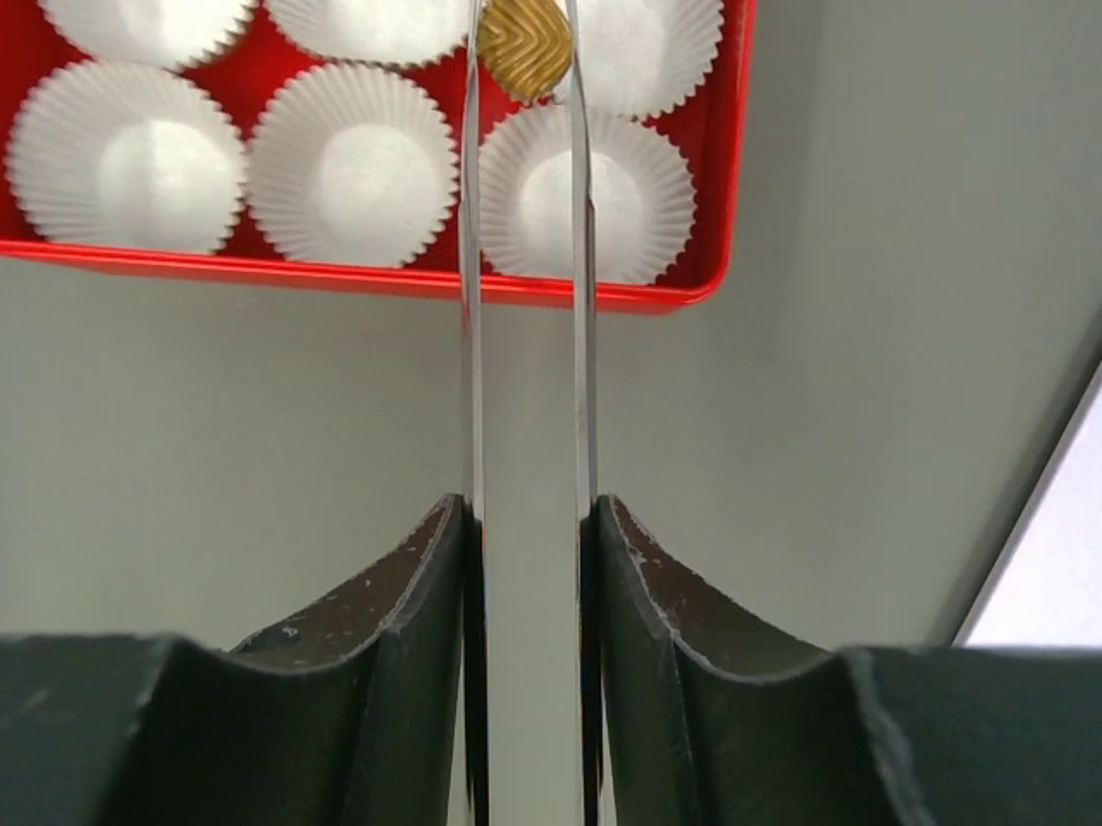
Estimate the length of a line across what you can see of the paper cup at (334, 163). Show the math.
Real size ≈ 7.2 cm
Edges: (252, 158), (456, 171)
Size in pixels = √((456 - 252)² + (171 - 158)²) = 204 px
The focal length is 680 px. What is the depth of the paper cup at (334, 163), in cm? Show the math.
Depth = focal length × real size / size in pixels = 680 × 7.2 / 204 = 24.0 cm
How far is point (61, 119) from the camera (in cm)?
23.6
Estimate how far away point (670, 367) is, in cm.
26.8
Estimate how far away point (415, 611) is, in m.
0.083
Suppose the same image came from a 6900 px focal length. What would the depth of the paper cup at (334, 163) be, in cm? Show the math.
Depth = focal length × real size / size in pixels = 6900 × 7.2 / 204 = 243.5 cm
